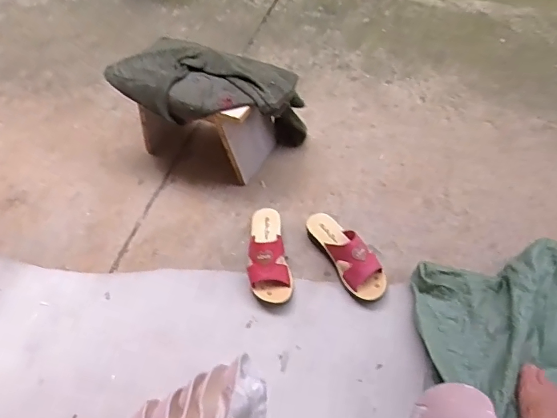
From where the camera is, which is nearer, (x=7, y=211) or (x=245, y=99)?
(x=245, y=99)

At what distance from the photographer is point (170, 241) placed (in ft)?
3.430

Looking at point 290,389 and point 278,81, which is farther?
point 278,81

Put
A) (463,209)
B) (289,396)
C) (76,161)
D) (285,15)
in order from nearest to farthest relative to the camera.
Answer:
(289,396) < (463,209) < (76,161) < (285,15)

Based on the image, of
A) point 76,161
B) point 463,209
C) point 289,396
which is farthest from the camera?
point 76,161

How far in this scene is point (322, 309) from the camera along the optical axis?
2.978 ft

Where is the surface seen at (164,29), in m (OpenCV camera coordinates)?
(-0.396, -0.625, 1.581)

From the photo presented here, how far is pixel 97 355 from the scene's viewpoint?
0.896m

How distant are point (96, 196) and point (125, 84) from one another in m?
0.295

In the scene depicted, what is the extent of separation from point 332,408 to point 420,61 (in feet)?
3.452

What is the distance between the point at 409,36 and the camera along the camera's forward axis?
4.871 feet

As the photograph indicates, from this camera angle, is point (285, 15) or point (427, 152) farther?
point (285, 15)

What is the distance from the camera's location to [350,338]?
0.886m

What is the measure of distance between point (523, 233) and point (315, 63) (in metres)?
0.787

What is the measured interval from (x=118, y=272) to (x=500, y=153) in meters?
0.966

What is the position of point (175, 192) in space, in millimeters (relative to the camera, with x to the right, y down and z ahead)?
(-256, -40, 1128)

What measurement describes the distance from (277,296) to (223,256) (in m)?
0.173

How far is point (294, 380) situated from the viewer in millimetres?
850

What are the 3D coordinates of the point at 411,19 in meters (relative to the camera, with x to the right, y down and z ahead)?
(0.457, -0.651, 1.558)

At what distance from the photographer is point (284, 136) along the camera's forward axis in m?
1.177

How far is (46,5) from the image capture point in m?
1.729

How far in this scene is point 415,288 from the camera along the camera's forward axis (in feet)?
2.989

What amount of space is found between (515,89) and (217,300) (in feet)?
3.311
